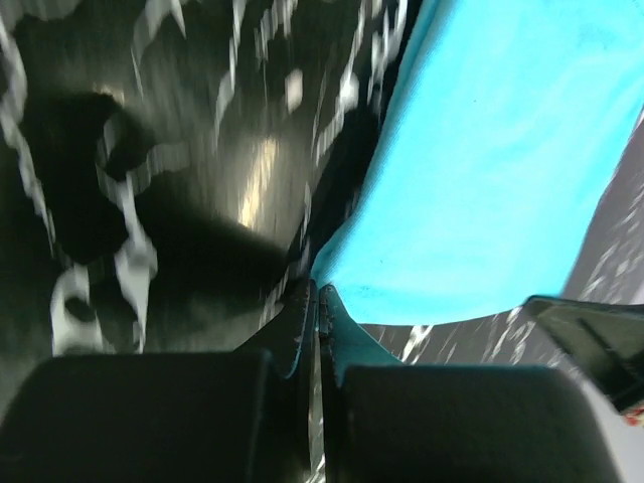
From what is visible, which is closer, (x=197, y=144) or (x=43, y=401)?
(x=43, y=401)

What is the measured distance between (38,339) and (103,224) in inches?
1.37

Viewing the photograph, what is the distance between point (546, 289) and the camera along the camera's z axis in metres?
0.292

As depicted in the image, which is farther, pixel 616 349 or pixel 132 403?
pixel 616 349

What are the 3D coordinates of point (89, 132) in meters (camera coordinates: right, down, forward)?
(-0.054, -0.026, 0.090)

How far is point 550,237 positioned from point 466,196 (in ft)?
0.372

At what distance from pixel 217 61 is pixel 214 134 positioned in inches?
0.72

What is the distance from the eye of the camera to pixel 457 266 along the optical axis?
0.656ft

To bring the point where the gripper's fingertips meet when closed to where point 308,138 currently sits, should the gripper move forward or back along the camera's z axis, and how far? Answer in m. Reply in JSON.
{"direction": "back", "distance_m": 0.023}

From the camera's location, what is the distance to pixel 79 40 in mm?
82

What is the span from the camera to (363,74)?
0.424 feet

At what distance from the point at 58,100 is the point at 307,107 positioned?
2.57 inches

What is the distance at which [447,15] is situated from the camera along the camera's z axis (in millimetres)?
132

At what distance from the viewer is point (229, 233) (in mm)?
123

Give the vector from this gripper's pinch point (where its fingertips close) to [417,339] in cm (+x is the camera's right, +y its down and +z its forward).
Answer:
(5.6, 3.5, 7.6)

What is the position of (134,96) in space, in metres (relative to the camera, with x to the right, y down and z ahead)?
(-0.045, -0.035, 0.092)

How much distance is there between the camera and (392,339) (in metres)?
0.092

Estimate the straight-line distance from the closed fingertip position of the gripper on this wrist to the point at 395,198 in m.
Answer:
0.048

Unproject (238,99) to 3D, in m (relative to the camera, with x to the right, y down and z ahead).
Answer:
(-0.023, -0.040, 0.107)

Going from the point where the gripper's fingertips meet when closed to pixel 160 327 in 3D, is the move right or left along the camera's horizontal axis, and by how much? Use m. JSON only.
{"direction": "left", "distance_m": 0.049}

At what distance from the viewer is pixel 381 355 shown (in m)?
0.083

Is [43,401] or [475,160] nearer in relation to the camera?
[43,401]

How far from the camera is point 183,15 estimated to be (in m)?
0.091

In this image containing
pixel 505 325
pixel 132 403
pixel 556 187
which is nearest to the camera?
pixel 132 403

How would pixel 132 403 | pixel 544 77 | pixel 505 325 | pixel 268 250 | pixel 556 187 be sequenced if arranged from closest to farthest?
pixel 132 403, pixel 268 250, pixel 544 77, pixel 556 187, pixel 505 325

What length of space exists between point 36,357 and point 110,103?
0.069 m

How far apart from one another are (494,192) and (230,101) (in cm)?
14.0
